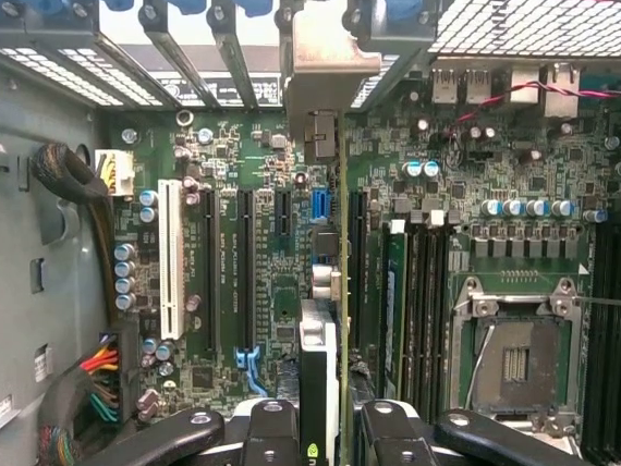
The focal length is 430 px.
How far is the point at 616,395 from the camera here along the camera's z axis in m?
0.255

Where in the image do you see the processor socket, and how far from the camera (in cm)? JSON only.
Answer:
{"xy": [512, 356], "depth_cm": 25.1}

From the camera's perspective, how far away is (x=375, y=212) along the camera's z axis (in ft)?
0.796

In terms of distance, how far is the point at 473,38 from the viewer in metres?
0.184

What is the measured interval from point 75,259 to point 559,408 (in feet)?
0.932

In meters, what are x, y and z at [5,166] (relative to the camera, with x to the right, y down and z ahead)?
(-0.114, -0.025, 0.156)

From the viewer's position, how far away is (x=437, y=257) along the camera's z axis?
0.795 ft

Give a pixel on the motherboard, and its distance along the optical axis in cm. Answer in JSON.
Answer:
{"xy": [246, 183], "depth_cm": 23.8}

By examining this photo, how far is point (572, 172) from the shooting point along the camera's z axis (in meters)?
0.247

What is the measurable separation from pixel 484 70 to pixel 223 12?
0.495ft

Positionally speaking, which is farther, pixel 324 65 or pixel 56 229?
pixel 56 229

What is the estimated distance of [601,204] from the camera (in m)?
0.249

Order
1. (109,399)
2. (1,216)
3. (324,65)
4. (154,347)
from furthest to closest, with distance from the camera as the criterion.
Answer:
(154,347) > (109,399) > (1,216) > (324,65)

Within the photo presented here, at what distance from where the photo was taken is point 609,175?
0.248m

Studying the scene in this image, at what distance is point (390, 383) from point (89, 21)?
0.219 metres

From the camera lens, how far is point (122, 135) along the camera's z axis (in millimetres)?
233

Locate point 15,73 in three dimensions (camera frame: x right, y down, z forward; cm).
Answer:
(-11.1, -6.0, 15.8)

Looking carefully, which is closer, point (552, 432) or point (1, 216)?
point (1, 216)

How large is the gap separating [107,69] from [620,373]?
313 mm

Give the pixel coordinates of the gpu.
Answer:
(327, 303)
